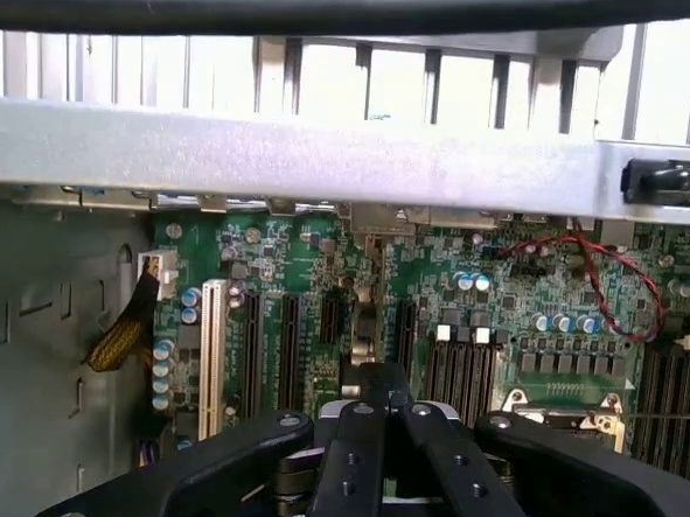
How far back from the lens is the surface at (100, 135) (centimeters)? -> Maybe 9.0 cm.
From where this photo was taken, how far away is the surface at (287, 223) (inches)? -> About 9.7 in.
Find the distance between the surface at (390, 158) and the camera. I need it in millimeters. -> Around 93 mm.
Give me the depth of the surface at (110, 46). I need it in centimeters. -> Maybe 24.9 cm.
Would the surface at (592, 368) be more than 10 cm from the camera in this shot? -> Yes.
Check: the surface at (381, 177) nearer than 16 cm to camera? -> Yes.
